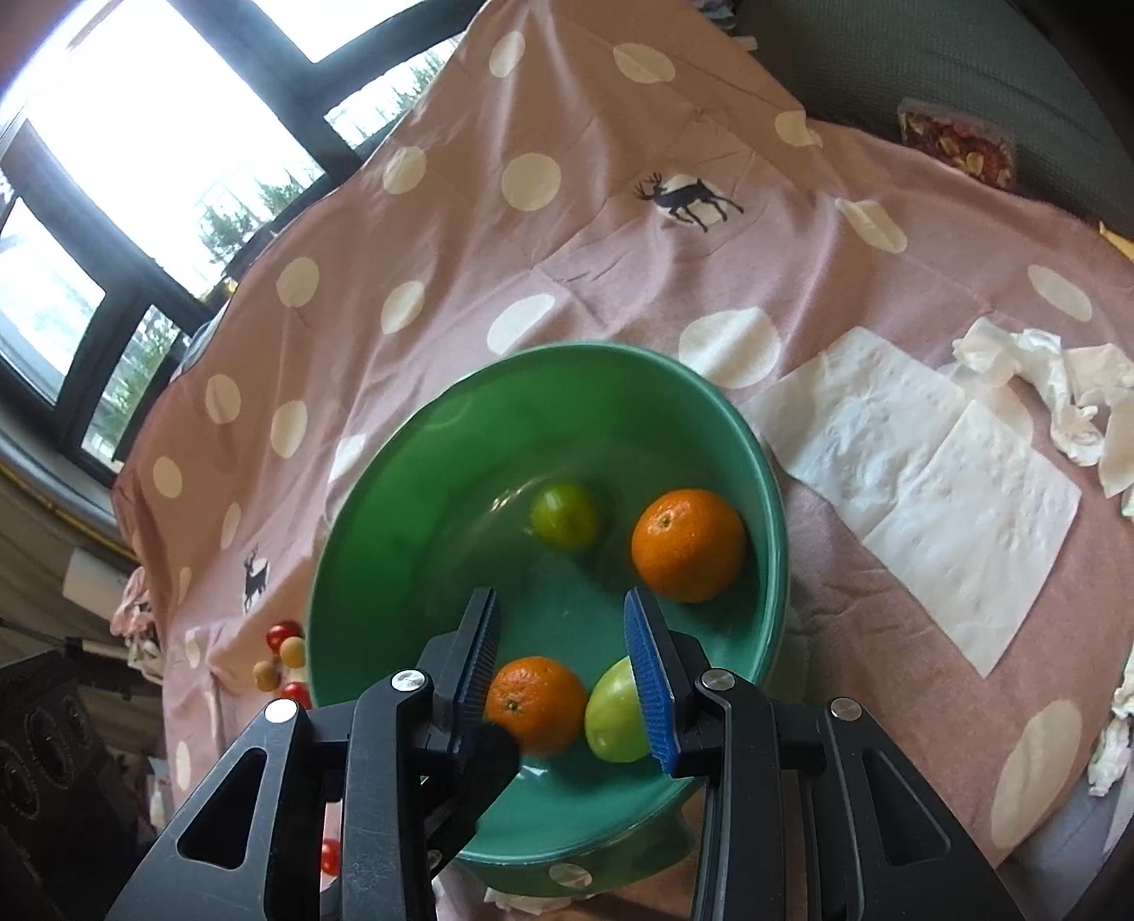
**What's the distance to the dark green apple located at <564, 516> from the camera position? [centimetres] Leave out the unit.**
19.8

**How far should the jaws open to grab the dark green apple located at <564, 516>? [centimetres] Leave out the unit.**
3.3

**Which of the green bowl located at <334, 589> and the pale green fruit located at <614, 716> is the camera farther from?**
green bowl

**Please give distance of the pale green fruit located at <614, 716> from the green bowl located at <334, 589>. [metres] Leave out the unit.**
0.144

